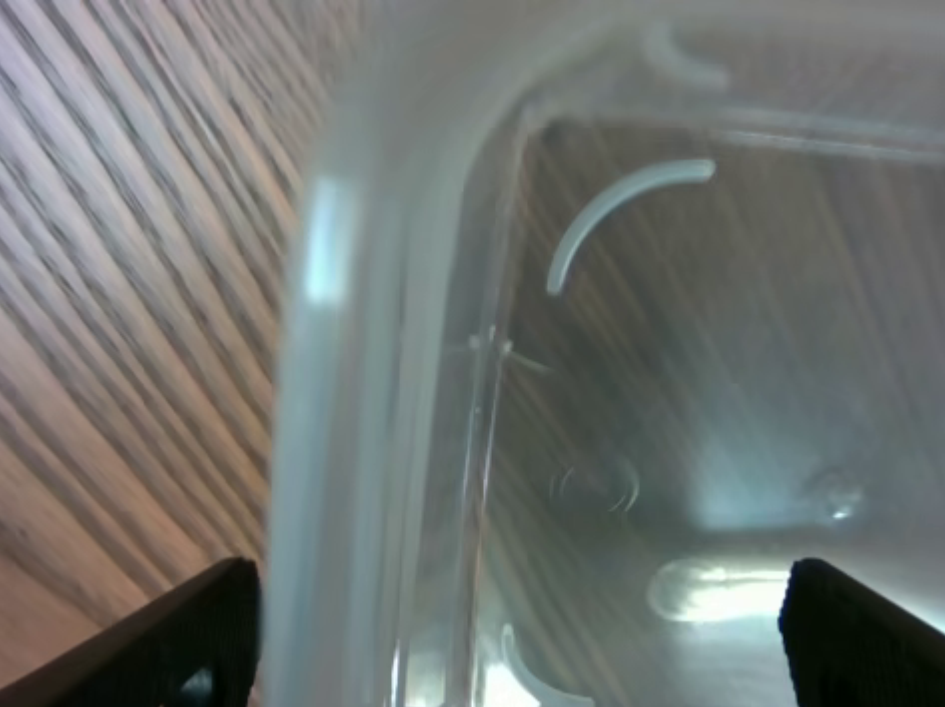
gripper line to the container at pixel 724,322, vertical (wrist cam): up: 1.9 cm
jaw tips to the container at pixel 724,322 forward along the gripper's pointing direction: 5.6 cm
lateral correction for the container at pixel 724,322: right: 4.2 cm
